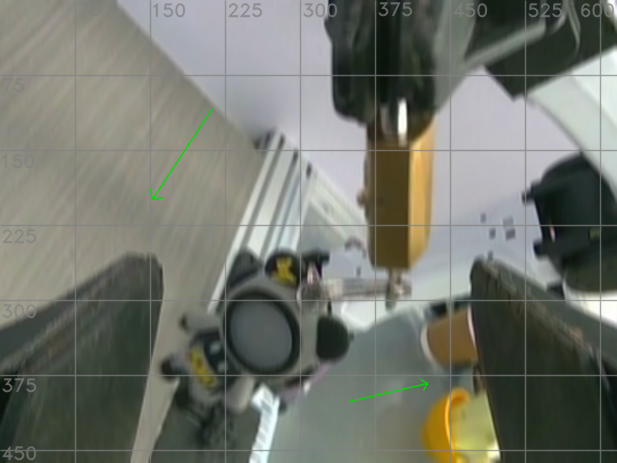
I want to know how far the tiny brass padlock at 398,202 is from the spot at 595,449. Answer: 5.1 cm
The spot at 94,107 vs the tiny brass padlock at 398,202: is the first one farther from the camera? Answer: yes
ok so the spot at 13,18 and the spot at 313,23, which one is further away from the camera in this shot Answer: the spot at 313,23
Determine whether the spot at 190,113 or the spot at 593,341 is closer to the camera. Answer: the spot at 593,341
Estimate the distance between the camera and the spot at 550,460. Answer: 9.9 cm
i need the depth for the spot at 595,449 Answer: 8.2 cm
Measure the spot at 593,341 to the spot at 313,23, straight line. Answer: 69.3 cm
